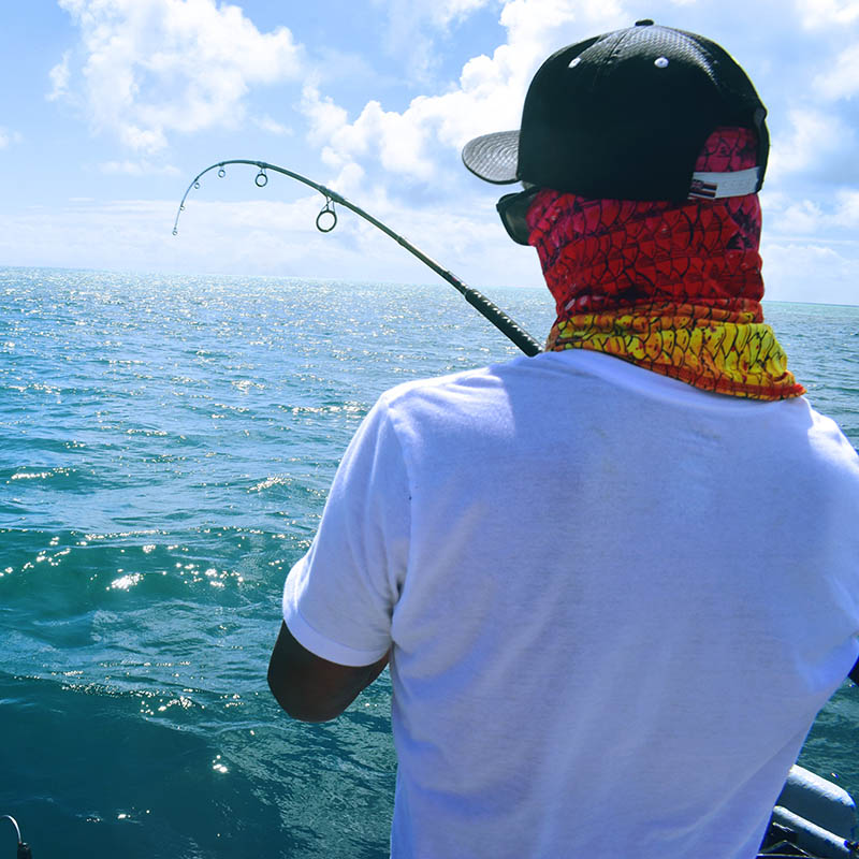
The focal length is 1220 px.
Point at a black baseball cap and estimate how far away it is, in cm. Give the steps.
Position in the image: (628, 120)
Opposite edges: (463, 150), (757, 97)
Apparent span = sqrt((757 - 463)**2 + (150 - 97)**2) = 299 px
Actual span ~ 23.3 cm
Distance = focal length * actual span / apparent span = 1220 * 23.3 / 299 = 95.1 cm
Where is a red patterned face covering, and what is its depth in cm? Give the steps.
Position in the image: (667, 281)
Opposite edges: (534, 202), (804, 389)
Apparent span = sqrt((804 - 534)**2 + (389 - 202)**2) = 328 px
Actual span ~ 25.7 cm
Distance = focal length * actual span / apparent span = 1220 * 25.7 / 328 = 95.6 cm
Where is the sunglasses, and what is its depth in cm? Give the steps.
Position in the image: (517, 213)
Opposite edges: (513, 241), (520, 191)
Apparent span = sqrt((520 - 513)**2 + (241 - 191)**2) = 50 px
Actual span ~ 4.4 cm
Distance = focal length * actual span / apparent span = 1220 * 4.4 / 50 = 107.4 cm
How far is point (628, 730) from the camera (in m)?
0.947
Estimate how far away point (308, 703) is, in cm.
108.2
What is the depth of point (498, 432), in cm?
90.0
